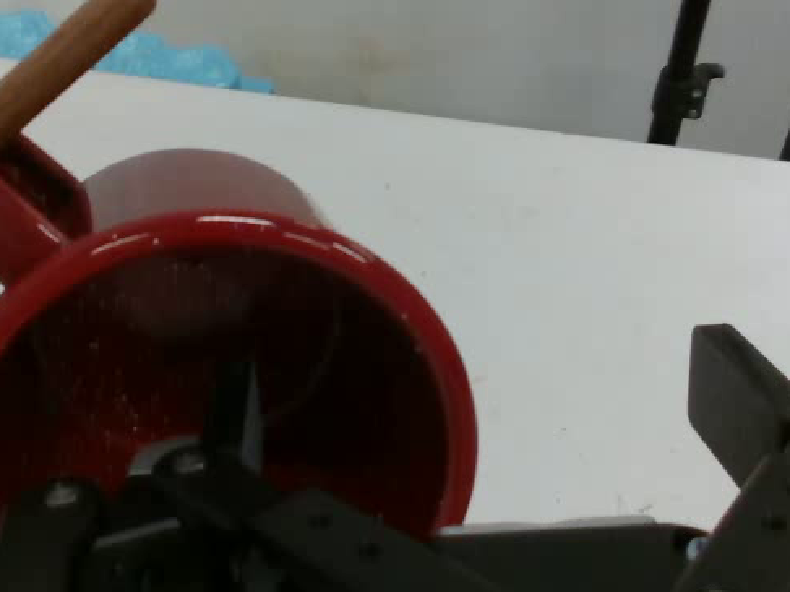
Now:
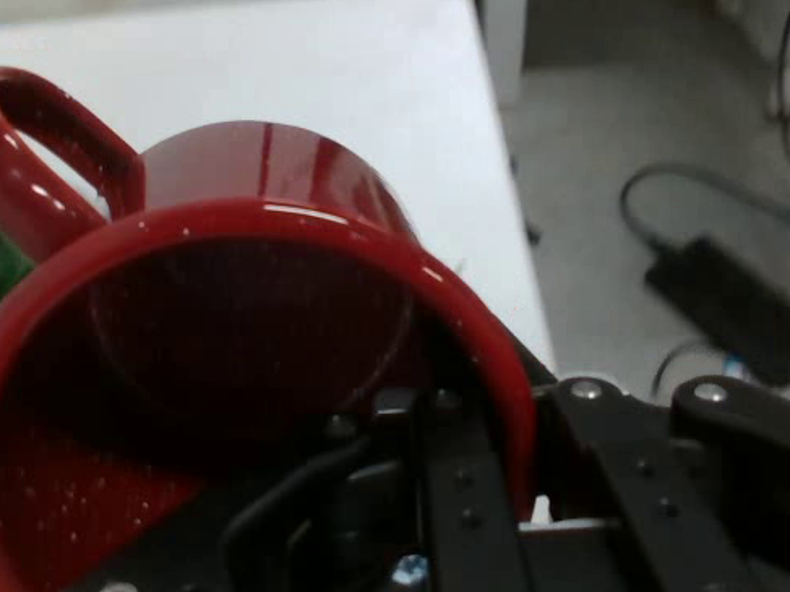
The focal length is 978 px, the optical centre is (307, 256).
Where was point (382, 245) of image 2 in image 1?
moved
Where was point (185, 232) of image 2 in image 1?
moved
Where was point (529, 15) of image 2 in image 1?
out of view
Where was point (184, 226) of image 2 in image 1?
moved
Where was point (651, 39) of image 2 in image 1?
out of view
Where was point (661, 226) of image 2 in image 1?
out of view
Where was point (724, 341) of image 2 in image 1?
out of view
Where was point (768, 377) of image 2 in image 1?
out of view
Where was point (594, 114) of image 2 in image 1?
out of view
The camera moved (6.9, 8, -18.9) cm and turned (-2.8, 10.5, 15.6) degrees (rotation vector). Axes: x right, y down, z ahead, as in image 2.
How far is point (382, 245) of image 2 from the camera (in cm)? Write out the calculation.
In image 1: it moved, so can't triangulate
Depth ~ 14.3 cm
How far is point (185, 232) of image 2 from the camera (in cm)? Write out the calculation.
In image 1: it moved, so can't triangulate
Depth ~ 13.8 cm
